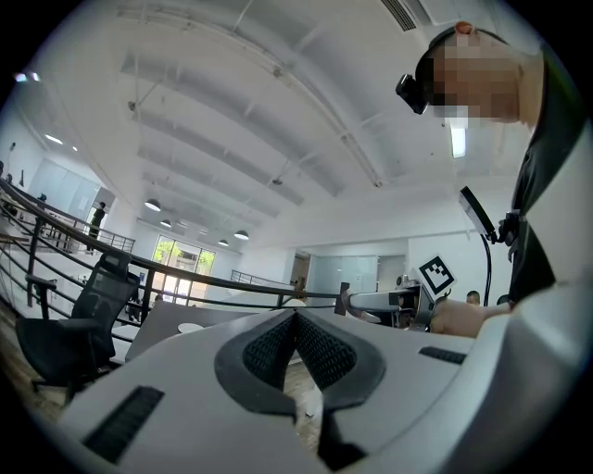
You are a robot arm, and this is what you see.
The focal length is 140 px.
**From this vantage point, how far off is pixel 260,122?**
2.20 metres

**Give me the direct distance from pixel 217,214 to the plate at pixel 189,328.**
6.60 metres

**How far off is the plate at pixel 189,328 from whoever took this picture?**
0.60 metres

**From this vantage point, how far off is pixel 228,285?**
1.28 metres

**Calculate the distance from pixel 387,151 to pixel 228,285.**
3.27 metres

